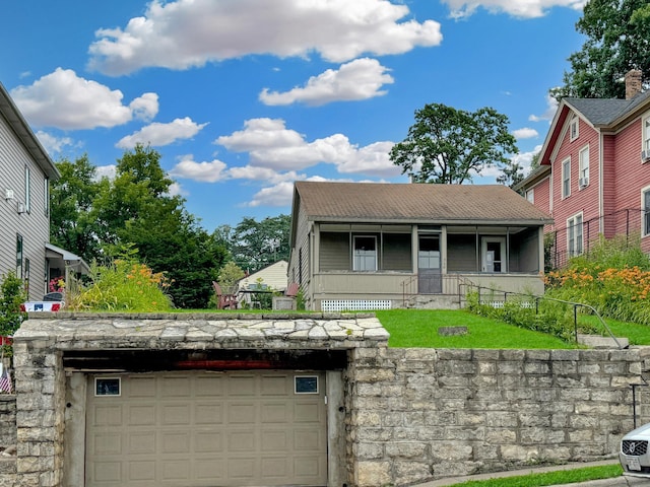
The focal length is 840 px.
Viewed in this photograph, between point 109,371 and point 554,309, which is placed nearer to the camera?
point 109,371

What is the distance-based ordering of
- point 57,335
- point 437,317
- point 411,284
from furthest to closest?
point 411,284, point 437,317, point 57,335

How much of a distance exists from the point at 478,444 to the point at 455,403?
29.0 inches

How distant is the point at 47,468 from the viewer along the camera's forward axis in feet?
39.9

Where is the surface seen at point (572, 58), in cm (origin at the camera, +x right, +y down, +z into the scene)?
(1236, -926, 4191)

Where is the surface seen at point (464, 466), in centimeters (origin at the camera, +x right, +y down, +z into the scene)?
(213, 341, 1281)

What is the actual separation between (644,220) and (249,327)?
1689cm

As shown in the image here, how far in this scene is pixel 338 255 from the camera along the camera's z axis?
2825cm

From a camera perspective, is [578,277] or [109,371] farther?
[578,277]

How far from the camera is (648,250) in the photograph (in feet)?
81.6

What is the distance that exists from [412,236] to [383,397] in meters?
14.3

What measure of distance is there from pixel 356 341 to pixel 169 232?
79.8ft

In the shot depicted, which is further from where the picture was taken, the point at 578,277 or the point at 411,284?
the point at 411,284

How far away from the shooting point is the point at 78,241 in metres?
47.0

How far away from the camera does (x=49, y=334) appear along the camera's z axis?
12320 mm

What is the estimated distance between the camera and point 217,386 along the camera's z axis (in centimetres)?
1355

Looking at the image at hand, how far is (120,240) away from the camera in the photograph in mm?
40781

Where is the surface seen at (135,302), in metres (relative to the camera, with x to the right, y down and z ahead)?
(-3.84, 1.20, 17.00)

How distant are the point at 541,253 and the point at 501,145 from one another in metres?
21.6

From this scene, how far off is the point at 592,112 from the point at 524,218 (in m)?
5.56

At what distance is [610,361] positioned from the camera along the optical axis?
1311 cm

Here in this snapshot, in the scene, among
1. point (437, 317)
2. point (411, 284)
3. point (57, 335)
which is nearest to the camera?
point (57, 335)

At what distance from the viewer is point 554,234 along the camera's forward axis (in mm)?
32000
